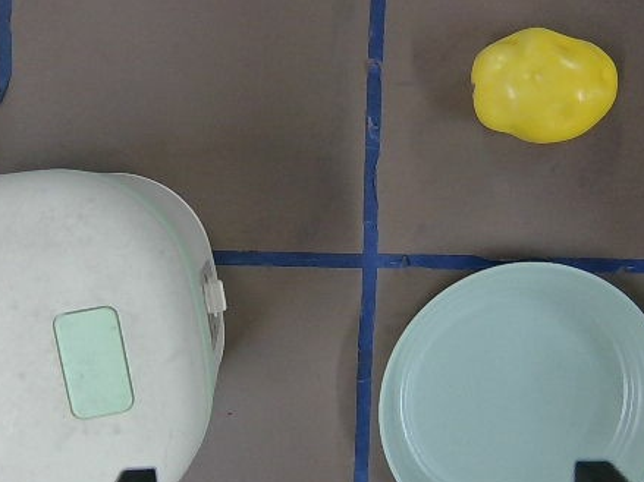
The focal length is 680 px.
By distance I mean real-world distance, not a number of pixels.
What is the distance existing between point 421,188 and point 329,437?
18.4 cm

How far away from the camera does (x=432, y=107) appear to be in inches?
17.67

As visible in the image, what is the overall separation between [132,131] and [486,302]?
26.0 centimetres

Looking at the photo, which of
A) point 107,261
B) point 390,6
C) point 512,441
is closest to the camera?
point 107,261

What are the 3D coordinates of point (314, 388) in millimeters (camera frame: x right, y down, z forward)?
(-5, 102, 469)

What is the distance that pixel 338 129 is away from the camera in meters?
0.448

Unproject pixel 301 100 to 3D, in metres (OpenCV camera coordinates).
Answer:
(-0.014, -0.093, 0.445)

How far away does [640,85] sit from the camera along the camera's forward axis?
453 millimetres

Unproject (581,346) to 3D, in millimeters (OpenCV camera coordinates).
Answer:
(177, 72, 464)

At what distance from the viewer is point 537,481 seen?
1.562ft

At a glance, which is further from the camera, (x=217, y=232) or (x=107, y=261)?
(x=217, y=232)

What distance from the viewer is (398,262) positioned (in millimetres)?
461

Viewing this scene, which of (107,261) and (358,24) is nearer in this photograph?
(107,261)

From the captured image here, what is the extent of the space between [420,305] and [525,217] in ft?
0.305

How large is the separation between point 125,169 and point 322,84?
141 millimetres

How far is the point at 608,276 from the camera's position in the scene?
0.468 m

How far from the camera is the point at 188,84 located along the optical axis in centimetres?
44.1

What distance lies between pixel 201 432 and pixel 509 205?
0.865 ft

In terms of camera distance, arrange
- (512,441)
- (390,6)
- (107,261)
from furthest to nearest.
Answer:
(512,441), (390,6), (107,261)

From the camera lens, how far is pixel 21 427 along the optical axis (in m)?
0.275

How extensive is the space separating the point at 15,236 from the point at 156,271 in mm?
56

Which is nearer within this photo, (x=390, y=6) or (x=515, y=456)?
(x=390, y=6)

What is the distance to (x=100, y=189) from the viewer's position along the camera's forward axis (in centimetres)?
28.0
